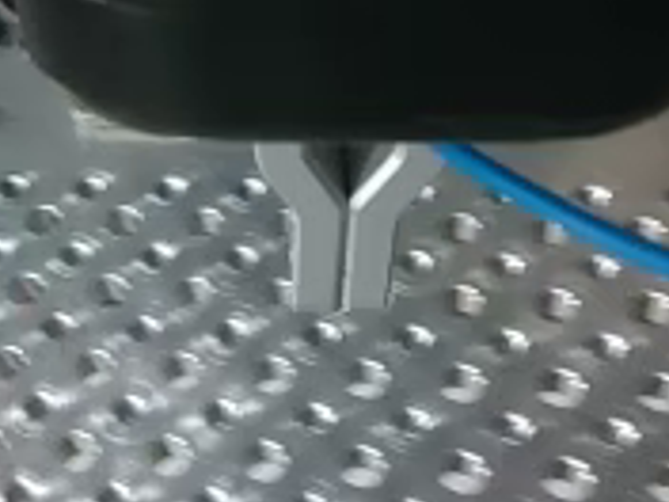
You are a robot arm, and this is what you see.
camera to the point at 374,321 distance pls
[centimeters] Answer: 25.5
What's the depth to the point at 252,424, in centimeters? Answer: 24.2
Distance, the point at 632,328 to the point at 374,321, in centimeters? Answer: 5.4
